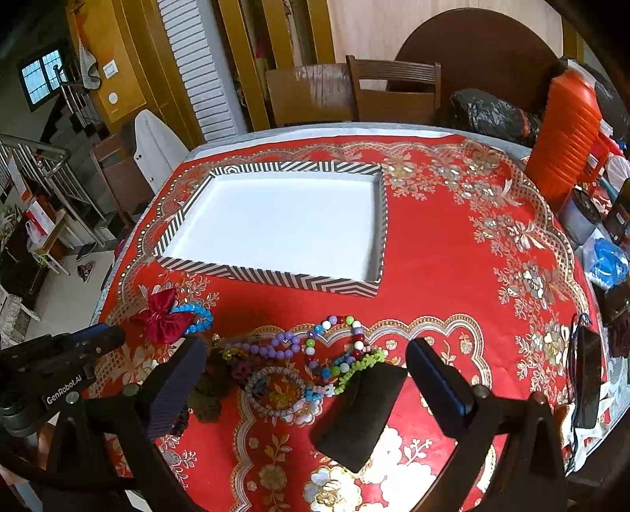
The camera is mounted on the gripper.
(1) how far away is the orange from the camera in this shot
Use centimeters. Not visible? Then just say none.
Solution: none
